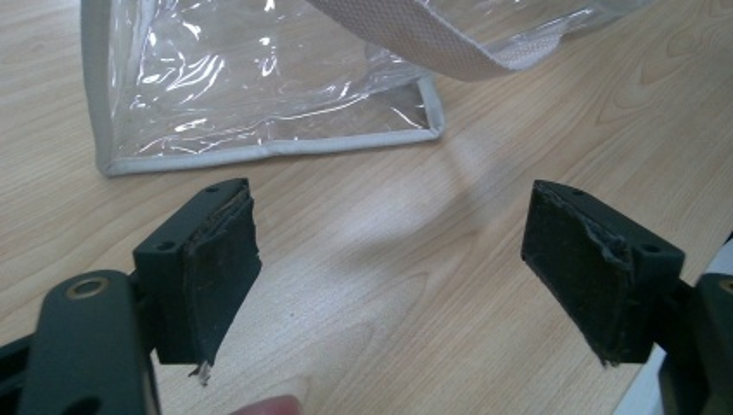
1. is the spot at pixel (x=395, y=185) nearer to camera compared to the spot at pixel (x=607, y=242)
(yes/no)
no
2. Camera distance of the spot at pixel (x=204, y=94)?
around 25.0 centimeters
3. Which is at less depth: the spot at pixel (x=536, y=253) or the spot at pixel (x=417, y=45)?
the spot at pixel (x=536, y=253)
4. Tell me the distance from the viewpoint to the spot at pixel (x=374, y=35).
around 14.0 centimeters
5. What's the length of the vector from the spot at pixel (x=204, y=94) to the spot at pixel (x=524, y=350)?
around 24.4 centimeters
